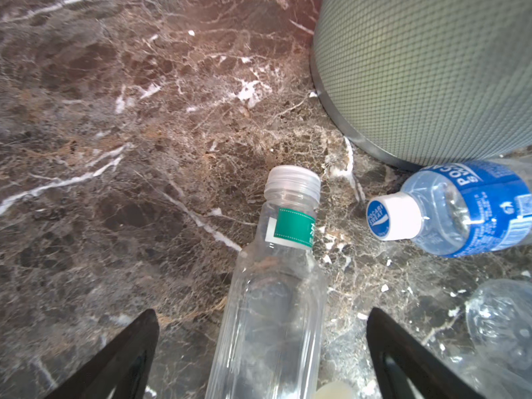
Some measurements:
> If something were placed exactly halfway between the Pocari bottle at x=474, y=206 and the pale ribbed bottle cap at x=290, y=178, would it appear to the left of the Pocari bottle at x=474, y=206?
Yes.
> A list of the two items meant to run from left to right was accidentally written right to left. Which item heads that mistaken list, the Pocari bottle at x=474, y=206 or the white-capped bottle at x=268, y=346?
The Pocari bottle.
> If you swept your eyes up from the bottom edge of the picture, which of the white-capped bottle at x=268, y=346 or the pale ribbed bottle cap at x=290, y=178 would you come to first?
The white-capped bottle.
